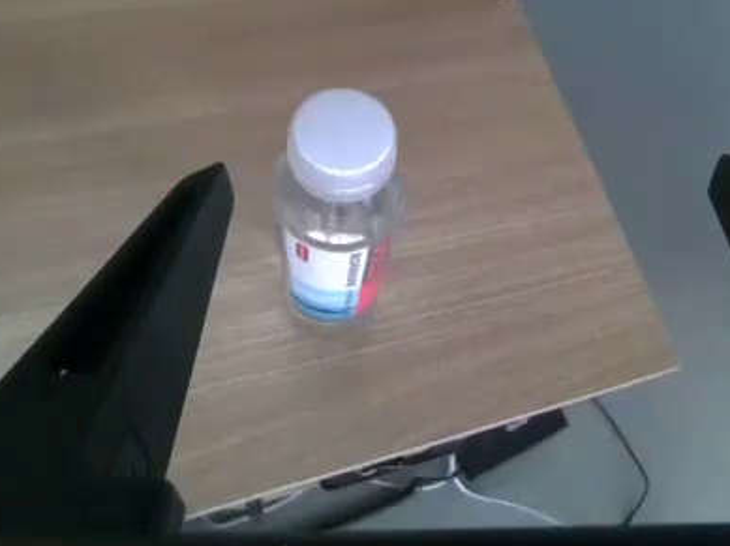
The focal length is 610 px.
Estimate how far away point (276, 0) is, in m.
0.496
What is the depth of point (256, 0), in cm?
49.1
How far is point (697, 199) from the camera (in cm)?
145.3
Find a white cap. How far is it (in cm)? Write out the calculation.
Position in the image: (340, 151)
Opposite edges: (341, 89), (341, 201)
Apparent size = 201 - 89 = 112 px
Actual size ≈ 4.2 cm
Depth = focal length × actual size / apparent size = 610 × 4.2 / 112 = 22.9 cm
